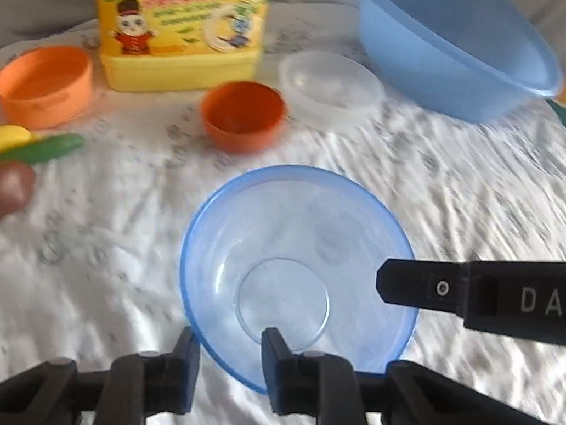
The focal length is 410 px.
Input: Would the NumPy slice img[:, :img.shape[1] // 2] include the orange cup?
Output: yes
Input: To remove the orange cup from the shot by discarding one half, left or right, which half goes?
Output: left
